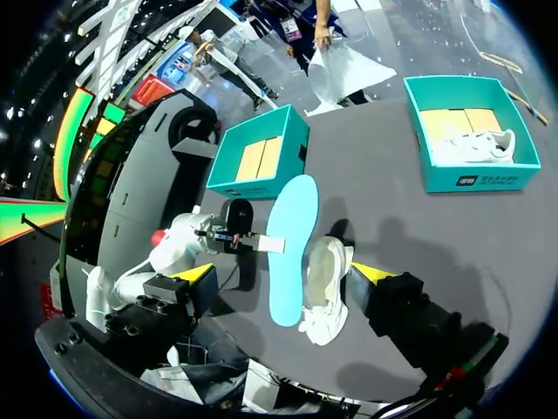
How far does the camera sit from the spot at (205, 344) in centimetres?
160 cm
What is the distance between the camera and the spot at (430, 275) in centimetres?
31 cm
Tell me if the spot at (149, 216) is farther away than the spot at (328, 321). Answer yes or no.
yes
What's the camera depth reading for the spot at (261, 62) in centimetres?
341 cm
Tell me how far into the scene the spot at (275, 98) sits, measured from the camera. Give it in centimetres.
237 cm
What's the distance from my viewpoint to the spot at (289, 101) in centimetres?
217 cm
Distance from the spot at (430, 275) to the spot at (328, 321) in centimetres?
27 cm
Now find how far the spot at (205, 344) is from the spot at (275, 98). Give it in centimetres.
340 cm
